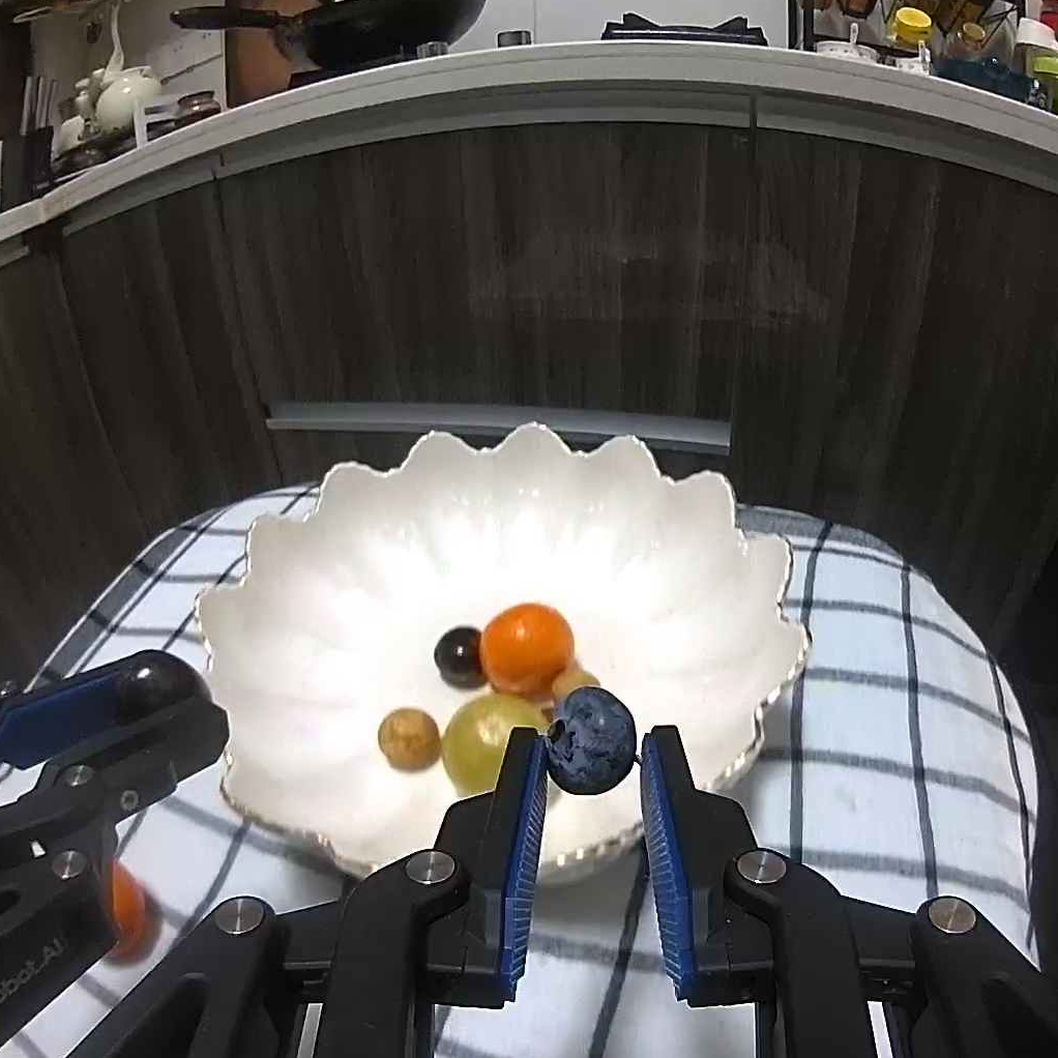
[request] Say the orange fruit at (126, 908) is blown leftward. Does it drift toward the middle or the edge of the image?
[reply] the edge
[request] If the small tan fruit at (409, 739) and the blueberry were towed in a line straight toward the camera, would the small tan fruit at (409, 739) be in front?
[reply] no
[request] Which half of the frame is the better place to drop a tool that must not touch the part of the blue-checked cloth at (895, 691), right or left?
[reply] left
[request] If y grows downward from the top of the photo, does the orange fruit at (126, 908) have a smaller y than the blueberry?
[reply] no
[request] Which side of the orange fruit at (126, 908), right or left from the camera's view, is farther from the blueberry for a hand to reach in?
[reply] left
